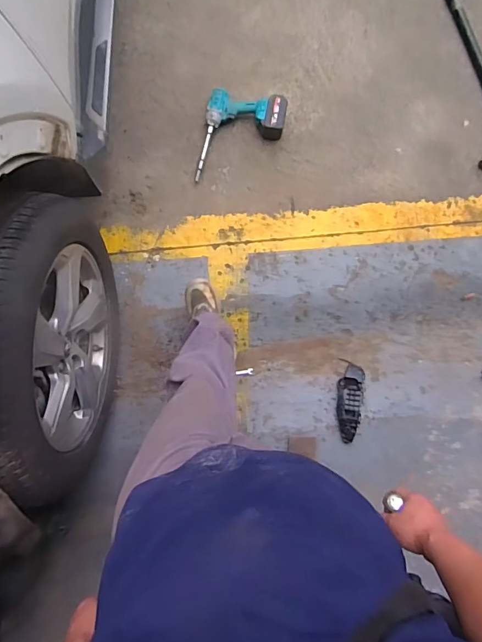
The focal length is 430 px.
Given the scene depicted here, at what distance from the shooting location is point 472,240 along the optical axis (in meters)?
1.44

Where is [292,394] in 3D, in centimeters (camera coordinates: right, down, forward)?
(16.7, 23.6, 141.8)

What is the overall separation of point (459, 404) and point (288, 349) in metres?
0.58

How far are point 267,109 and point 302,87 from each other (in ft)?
0.62

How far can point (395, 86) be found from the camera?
4.696 ft

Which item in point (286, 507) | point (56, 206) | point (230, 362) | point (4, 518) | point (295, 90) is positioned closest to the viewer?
point (286, 507)

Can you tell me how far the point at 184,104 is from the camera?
4.746ft

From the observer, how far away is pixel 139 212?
1410 mm

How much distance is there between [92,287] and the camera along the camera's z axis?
3.900 ft

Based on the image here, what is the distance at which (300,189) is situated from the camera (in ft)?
4.79

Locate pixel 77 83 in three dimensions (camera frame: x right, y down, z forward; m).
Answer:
(-0.406, -0.590, 1.054)

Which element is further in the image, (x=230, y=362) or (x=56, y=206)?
(x=230, y=362)

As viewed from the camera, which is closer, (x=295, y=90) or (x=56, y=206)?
(x=56, y=206)

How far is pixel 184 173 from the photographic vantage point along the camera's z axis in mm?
1437

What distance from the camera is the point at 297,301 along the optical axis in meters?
1.41

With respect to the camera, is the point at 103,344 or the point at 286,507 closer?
the point at 286,507

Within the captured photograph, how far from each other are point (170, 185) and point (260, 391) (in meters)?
0.74

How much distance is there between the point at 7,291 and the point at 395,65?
1.41 m

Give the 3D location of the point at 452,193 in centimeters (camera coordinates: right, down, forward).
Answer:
(70.4, -42.7, 144.6)

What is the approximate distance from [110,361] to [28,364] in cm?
54.5

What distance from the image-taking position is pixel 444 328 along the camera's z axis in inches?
57.43

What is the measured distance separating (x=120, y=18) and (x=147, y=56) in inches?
6.26

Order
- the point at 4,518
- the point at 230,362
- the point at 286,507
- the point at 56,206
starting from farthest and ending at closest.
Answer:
the point at 230,362, the point at 56,206, the point at 4,518, the point at 286,507
